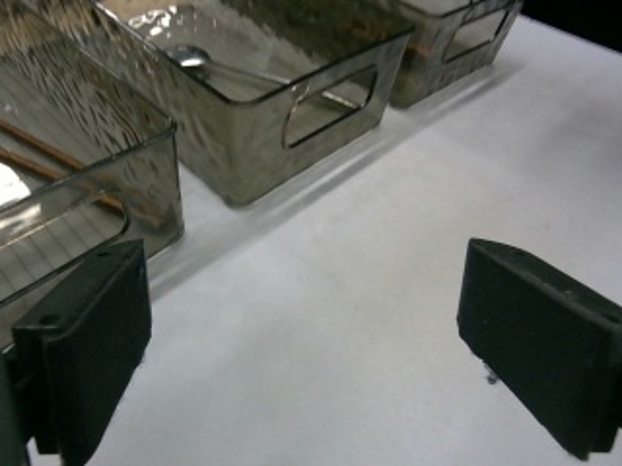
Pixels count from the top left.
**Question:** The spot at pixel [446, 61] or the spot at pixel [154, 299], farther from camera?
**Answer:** The spot at pixel [446, 61]

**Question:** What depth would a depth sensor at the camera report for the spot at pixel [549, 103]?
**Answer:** Approx. 15.4 inches

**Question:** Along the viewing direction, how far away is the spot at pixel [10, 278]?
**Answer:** Approx. 8.0 inches

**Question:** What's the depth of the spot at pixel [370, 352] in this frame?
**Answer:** Approx. 8.3 inches

